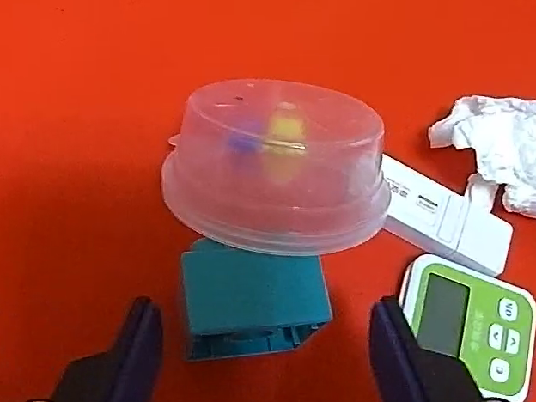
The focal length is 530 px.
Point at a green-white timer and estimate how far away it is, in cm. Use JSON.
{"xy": [482, 320], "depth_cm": 14.5}
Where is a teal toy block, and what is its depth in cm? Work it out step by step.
Position in the image: (248, 305)
Endpoints: (183, 300), (326, 290)
Size in pixels = sqrt((326 - 183)^2 + (300 - 290)^2) = 143 px
Physical size ≈ 3.2 cm
Distance from the camera = focal length * physical size / size in pixels = 530 * 3.2 / 143 = 11.9 cm
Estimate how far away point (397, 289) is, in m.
0.152
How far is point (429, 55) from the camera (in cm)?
20.9
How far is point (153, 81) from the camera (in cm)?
17.4
